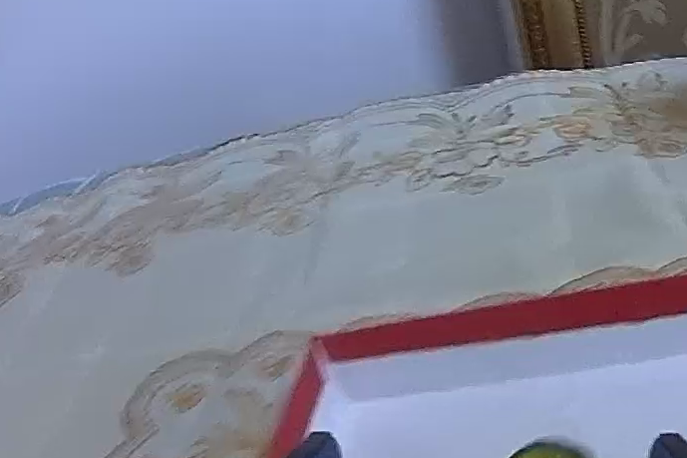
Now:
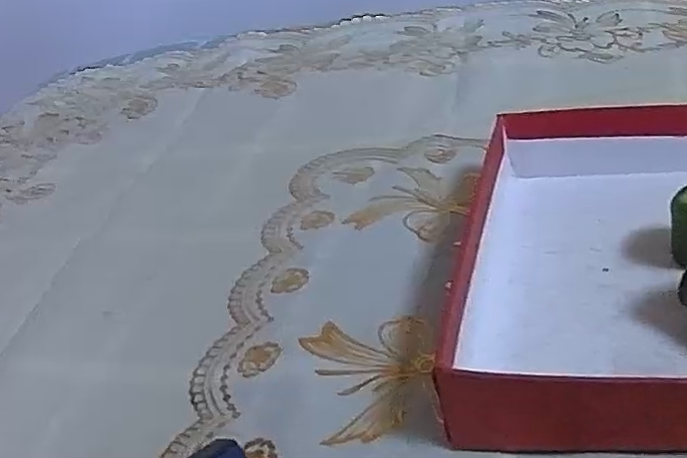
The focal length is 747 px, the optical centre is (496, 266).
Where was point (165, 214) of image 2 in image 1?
[7, 452]
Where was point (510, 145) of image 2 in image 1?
[329, 370]
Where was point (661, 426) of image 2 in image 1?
out of view
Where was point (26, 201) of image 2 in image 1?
out of view
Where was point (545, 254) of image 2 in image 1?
out of view
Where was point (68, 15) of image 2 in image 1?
out of view
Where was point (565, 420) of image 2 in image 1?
out of view
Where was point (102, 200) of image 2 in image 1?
out of view
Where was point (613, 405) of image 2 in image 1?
out of view
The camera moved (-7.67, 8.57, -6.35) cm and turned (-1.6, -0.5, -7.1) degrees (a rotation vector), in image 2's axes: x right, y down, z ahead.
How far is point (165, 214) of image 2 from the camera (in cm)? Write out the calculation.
Match in image 1: (7, 452)
Lens distortion: too large to triangulate
Estimated depth ~ 38.9 cm
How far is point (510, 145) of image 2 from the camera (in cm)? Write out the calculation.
Match in image 1: (329, 370)
Lens distortion: small
With the camera's turn undone = (329, 370) rotated by (1.6, 0.5, 7.1) degrees = (326, 328)
Parallax in x = 326 - 510 = -184 px
Pixels from centre = 326 - 496 = -170 px
Depth = (focal length * move right - pixels from centre * move ahead) / parallax = (747 * (-7.67) - (-170) * (-6.35)) / (-184) = (-5729.49 - 1079.5) / (-184) = -6808.99 / (-184) = 37.0 cm
